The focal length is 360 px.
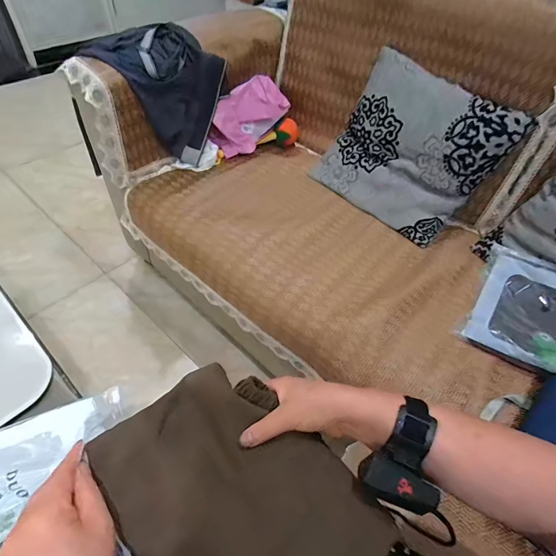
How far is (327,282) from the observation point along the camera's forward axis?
74.3 cm

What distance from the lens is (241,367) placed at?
1061 mm

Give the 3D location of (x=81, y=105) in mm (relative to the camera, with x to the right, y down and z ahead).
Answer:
(-444, -390, 819)

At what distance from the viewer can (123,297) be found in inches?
45.52

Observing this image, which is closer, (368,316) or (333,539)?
(333,539)

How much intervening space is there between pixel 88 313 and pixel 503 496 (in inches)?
44.72

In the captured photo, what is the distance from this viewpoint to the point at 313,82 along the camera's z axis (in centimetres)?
102.7

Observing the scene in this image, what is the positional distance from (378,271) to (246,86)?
645 mm

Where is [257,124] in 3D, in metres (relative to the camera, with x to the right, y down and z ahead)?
(-0.057, -0.433, 1.020)

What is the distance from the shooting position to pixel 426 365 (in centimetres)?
62.4

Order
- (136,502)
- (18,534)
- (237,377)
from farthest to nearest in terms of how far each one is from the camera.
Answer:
(237,377)
(136,502)
(18,534)

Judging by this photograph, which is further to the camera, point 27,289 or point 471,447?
point 27,289

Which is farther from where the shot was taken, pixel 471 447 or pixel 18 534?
pixel 471 447

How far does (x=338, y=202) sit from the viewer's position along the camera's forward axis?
90.7 centimetres

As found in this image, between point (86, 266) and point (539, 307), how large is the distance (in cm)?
128.6

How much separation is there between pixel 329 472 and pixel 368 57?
36.69 inches

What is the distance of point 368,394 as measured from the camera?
36.8 cm

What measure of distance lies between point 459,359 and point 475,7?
0.70 meters

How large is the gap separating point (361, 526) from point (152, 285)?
1.08m

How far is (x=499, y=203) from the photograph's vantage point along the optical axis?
33.21 inches

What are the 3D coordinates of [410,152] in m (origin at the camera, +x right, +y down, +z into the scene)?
(0.299, -0.285, 0.821)

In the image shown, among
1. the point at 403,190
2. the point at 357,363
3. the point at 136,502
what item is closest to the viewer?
the point at 136,502

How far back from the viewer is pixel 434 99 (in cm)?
74.9
